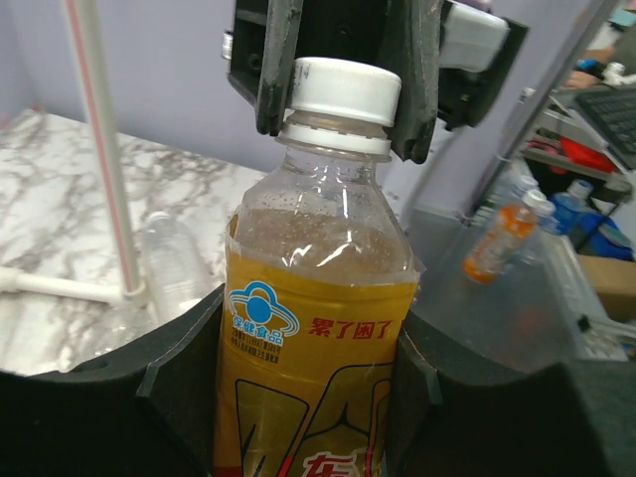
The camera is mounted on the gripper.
<question>Length of the straight line joining the spot at 313,266 and the bottle at 318,328? Reply in plain English.</question>
<answer>The distance separating the spot at 313,266 and the bottle at 318,328 is roughly 0.6 in.</answer>
<question>How far off is the spot at 319,155 from whoever took this picture? Reply in plain English.</question>
<answer>The spot at 319,155 appears at a camera distance of 3.9 in.</answer>
<question>how far apart the spot at 222,25 and the spot at 80,150
Reply in plain English.</question>
<answer>From the spot at 222,25 to the spot at 80,150 it is 15.3 in.</answer>
<question>How far does the camera sit from the bottle at 318,328? Reply in plain English.</question>
<answer>The distance from the camera to the bottle at 318,328 is 3.6 in.</answer>
<question>More than 10 in between the camera and the spot at 80,150?</question>
<answer>Yep</answer>
<question>How far from the camera would you say the spot at 341,138 is? Reply in plain English.</question>
<answer>As far as I can tell, the spot at 341,138 is 3.8 in from the camera.</answer>
<question>How far does the camera sit from the spot at 62,75? Reply in plain English.</question>
<answer>The distance from the camera to the spot at 62,75 is 33.4 in.</answer>
<question>Which of the spot at 452,80 and the spot at 313,266 is at the front, depth-wise? Reply in plain English.</question>
<answer>Of the spot at 452,80 and the spot at 313,266, the shallower in depth is the spot at 313,266.</answer>
